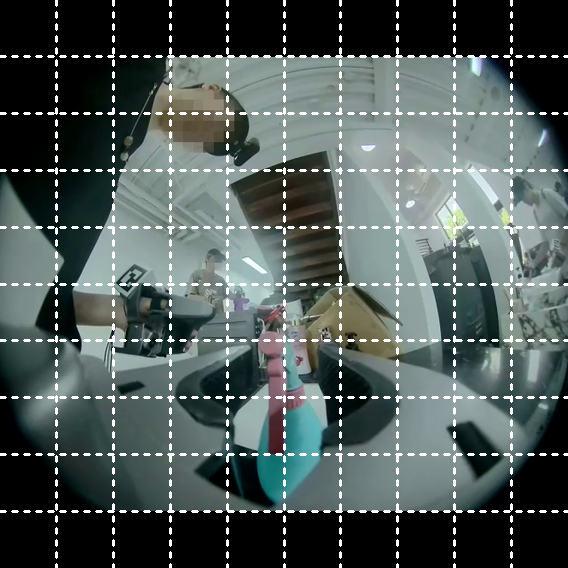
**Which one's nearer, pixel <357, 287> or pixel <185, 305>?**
That would be pixel <185, 305>.

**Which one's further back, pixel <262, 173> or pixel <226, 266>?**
Pixel <226, 266> sits farther back.

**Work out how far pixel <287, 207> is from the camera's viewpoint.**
The camera is 1.70 m from pixel <287, 207>.

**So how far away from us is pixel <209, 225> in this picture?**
Roughly 1.91 m.

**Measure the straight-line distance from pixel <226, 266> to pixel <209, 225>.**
Just about 1.32 m.

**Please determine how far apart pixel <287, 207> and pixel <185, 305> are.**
They're about 1.87 m apart.

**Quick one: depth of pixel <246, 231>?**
It's roughly 2.27 m from the lens.

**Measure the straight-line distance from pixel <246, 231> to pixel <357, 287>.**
My estimate is 2.25 m.

